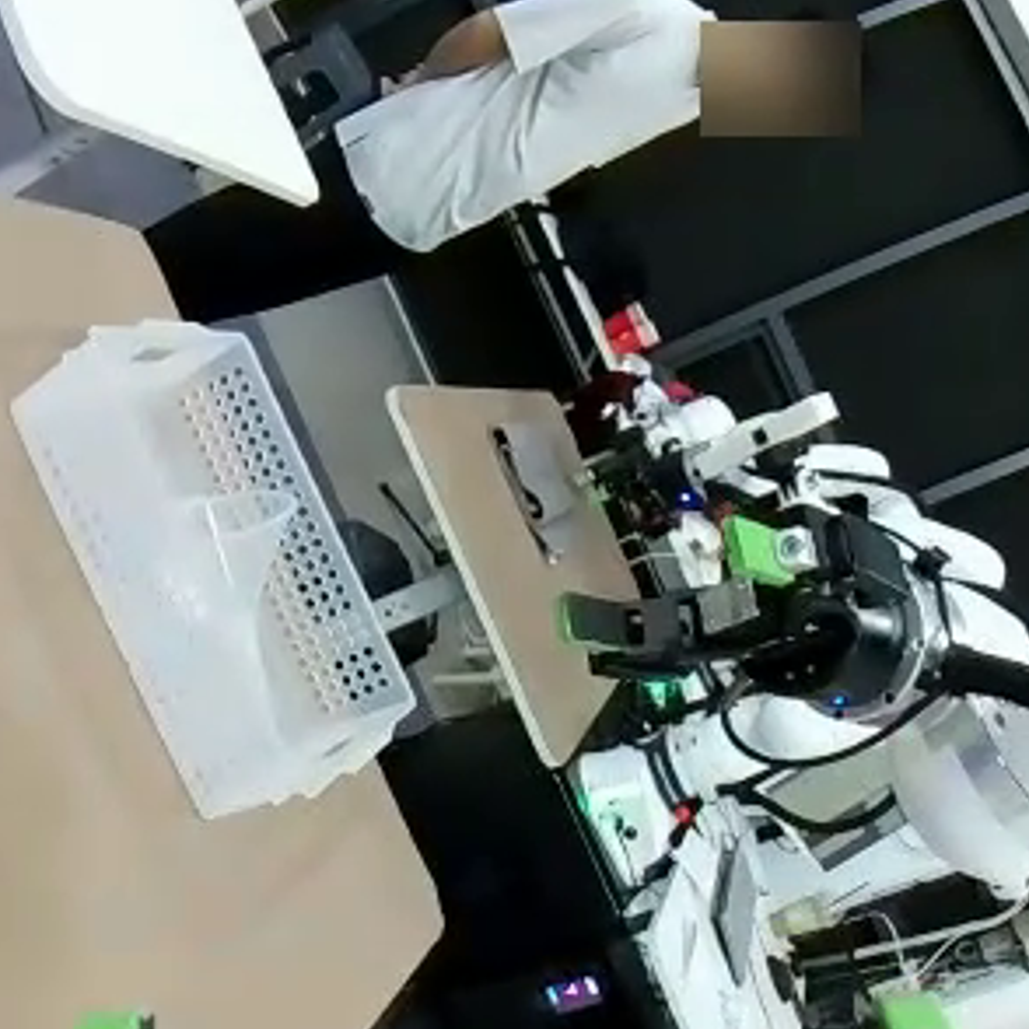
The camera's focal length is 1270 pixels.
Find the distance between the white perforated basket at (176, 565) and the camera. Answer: Roughly 67.3 cm.
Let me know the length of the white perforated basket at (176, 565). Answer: Approximately 29.0 cm.
